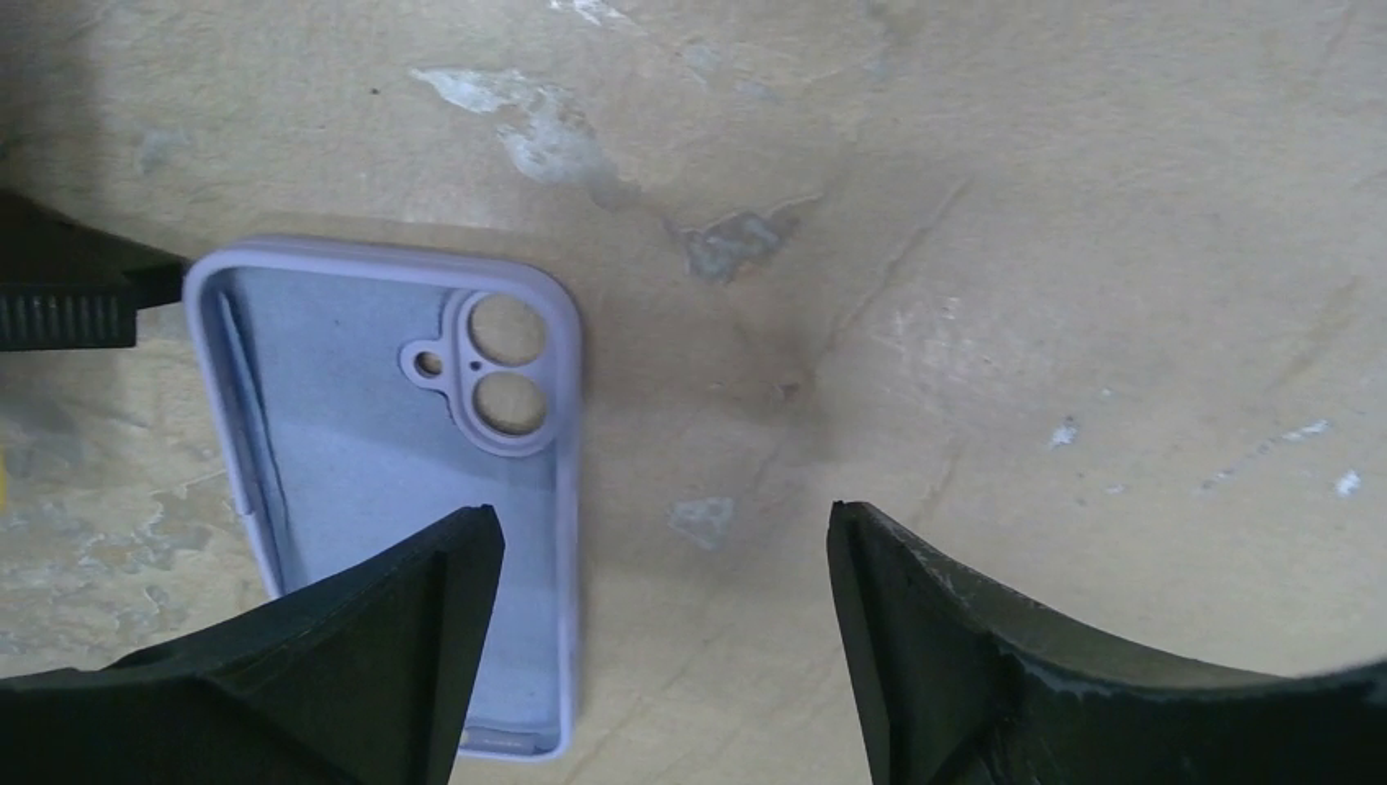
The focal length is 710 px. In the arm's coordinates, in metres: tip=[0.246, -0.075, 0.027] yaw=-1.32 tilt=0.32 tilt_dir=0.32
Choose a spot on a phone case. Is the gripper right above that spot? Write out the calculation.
Phone case: pixel (363, 445)
Spot straight below the gripper: (672, 468)
Error right in the picture: about -0.070 m
Error up in the picture: about 0.006 m
Picture right, in the arm's axes = (cos(yaw), sin(yaw)) = (cos(-1.32), sin(-1.32)) = (0.248, -0.969)
Picture up, in the arm's axes = (-sin(yaw), cos(yaw)) = (0.969, 0.248)
Move = error right * picture right + error up * picture up = -0.070 * (0.248, -0.969) + 0.006 * (0.969, 0.248) = (-0.012, 0.069) m
Target = tip + move = (0.246, -0.075) + (-0.012, 0.069) = (0.234, -0.006) m
Distance to move = sqrt((-0.012)^2 + 0.069^2) = 0.070 m
Lined up (within 0.02 m)? 0.070 >= 0.02, so no
